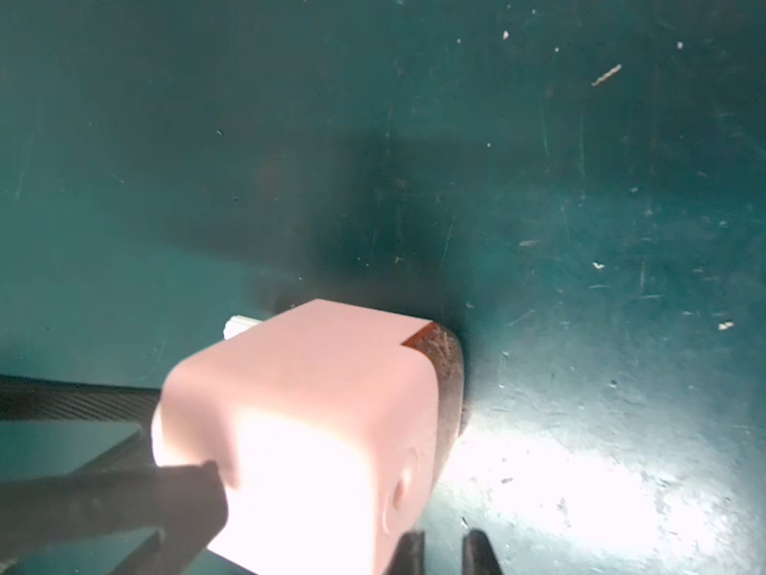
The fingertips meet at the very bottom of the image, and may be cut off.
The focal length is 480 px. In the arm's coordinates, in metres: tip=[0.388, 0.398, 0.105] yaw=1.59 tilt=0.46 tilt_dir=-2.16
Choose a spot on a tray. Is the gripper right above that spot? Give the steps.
Tray: at (441, 364)
Where the gripper would land: (517, 392)
Offset right in the picture ≈ -0.021 m
Offset up in the picture ≈ 0.016 m
Picture right, in the arm's axes = (cos(yaw), sin(yaw)) = (cos(1.59), sin(1.59)) = (-0.019, 1.000)
Picture up, in the arm's axes = (-sin(yaw), cos(yaw)) = (-1.000, -0.019)
Move = offset right · picture right + offset up · picture up = -0.021 · (-0.019, 1.000) + 0.016 · (-1.000, -0.019) = (-0.016, -0.021) m
Target = tip + move = (0.388, 0.398) + (-0.016, -0.021) = (0.372, 0.377) m
Length of the move = √((-0.016)² + (-0.021)²) = 0.026 m
Lined up (within 0.02 m)? 0.026 ≥ 0.02, so no
